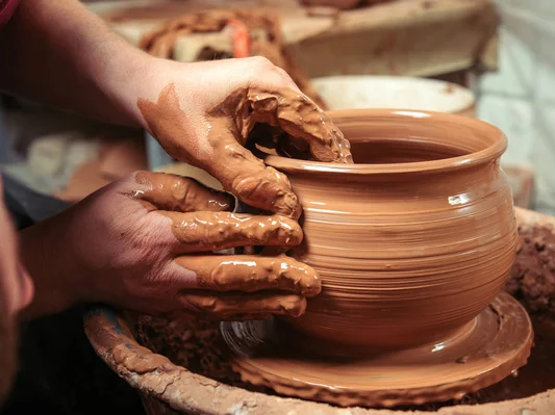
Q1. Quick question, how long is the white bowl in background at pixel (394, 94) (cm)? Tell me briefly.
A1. About 22.6 cm.

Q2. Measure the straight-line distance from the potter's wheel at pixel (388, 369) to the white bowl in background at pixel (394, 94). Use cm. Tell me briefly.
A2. roughly 72.0 cm

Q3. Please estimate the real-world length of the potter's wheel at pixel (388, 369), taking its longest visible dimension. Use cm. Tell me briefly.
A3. Looks like 22.3 cm.

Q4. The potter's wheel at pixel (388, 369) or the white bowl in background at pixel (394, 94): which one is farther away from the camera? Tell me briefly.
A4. The white bowl in background, it's more distant.

